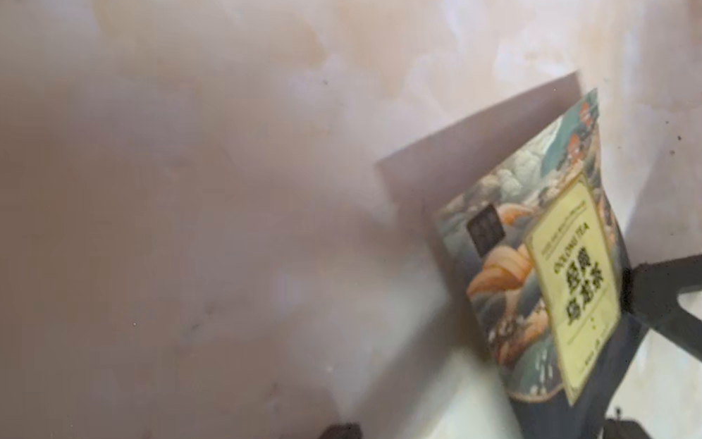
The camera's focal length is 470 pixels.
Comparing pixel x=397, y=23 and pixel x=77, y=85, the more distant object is pixel x=397, y=23.
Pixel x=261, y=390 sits 10.0 cm from the camera.
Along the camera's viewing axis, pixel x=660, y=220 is 16.2 cm out.
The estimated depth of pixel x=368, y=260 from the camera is 10.9 cm.
